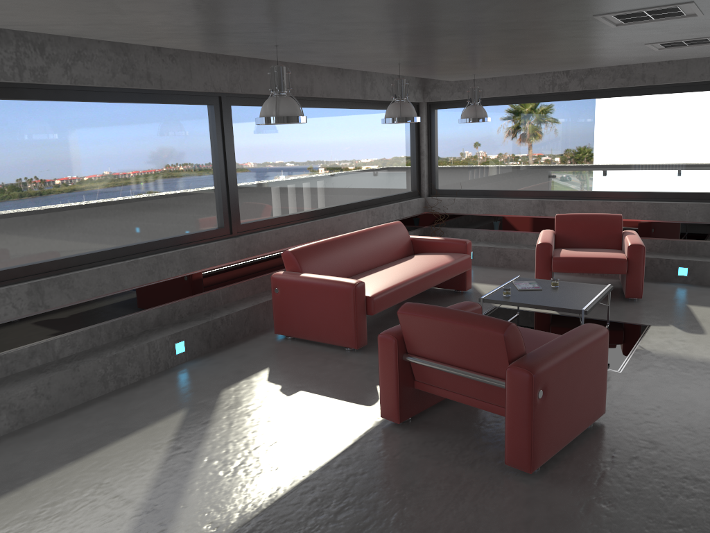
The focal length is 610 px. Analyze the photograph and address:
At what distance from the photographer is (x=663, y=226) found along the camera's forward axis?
318 inches

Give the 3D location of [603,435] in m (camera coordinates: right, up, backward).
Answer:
(1.61, -1.09, -3.99)

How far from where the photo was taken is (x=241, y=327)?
6.25 m

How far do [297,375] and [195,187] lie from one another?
2.27m

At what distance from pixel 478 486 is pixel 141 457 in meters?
2.13

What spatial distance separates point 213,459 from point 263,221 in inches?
140

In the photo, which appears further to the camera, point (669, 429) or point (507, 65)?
point (507, 65)

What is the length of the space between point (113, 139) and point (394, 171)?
483 centimetres

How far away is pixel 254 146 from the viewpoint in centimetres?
685

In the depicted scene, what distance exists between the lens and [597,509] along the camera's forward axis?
127 inches

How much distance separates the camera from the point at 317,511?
330 cm

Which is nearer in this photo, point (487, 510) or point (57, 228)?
point (487, 510)

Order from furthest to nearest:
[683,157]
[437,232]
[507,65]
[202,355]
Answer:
[437,232]
[683,157]
[507,65]
[202,355]

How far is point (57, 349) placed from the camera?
4.97m

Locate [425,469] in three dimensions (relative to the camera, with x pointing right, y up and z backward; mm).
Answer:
(420, -1210, -3670)

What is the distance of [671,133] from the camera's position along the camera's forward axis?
26.2 ft

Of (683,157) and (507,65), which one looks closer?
(507,65)

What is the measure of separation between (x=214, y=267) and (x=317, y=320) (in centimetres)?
127

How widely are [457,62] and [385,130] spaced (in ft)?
9.89

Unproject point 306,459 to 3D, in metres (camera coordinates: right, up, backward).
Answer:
(-0.30, -1.21, -3.84)

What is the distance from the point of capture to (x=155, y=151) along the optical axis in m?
5.77

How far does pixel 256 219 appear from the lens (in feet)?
22.9

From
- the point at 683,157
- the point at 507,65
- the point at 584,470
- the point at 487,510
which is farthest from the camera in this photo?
the point at 683,157
